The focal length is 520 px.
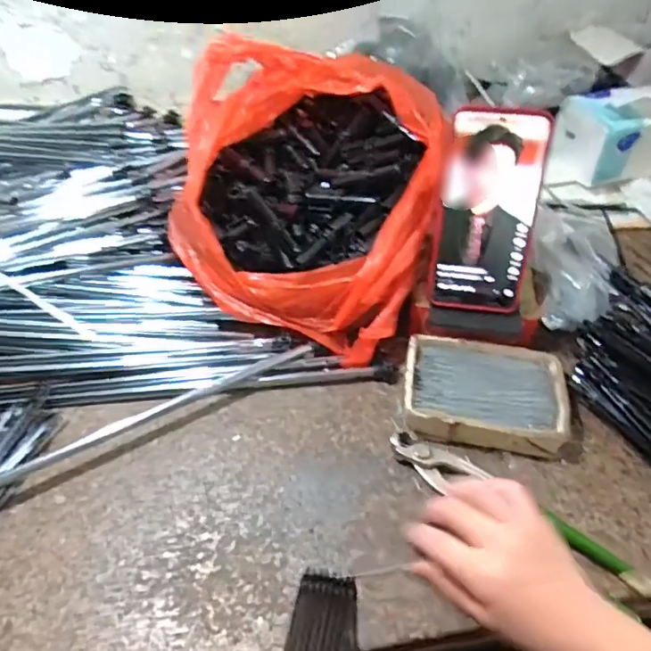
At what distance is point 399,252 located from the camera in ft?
1.479

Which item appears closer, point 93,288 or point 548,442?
point 548,442

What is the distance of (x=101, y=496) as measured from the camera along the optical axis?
0.412m

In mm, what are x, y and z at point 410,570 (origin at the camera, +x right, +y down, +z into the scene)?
(60, 173, 371)

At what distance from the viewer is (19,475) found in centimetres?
41.6

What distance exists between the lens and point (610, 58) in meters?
0.696

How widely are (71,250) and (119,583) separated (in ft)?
1.081

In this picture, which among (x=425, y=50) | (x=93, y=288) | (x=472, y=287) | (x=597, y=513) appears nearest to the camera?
(x=597, y=513)

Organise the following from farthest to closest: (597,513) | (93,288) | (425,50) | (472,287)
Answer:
(425,50) → (93,288) → (472,287) → (597,513)

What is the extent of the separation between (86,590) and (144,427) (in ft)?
0.428

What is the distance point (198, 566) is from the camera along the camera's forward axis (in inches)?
14.81

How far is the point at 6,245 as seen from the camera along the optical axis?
51.2 cm

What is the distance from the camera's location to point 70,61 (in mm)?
648

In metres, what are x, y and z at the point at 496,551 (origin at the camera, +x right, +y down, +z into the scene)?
(0.105, 0.140, 0.323)

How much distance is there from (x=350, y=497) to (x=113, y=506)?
0.184 m

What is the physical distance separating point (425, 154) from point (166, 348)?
1.003 ft

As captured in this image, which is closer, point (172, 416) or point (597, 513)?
point (597, 513)

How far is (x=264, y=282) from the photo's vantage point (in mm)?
463

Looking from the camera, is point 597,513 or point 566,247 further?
point 566,247

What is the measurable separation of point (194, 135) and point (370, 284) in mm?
209

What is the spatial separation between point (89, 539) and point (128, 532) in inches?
1.10

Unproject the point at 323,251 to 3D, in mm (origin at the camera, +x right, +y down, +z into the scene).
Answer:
(-2, -70, 494)

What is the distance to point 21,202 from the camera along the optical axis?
1.737ft
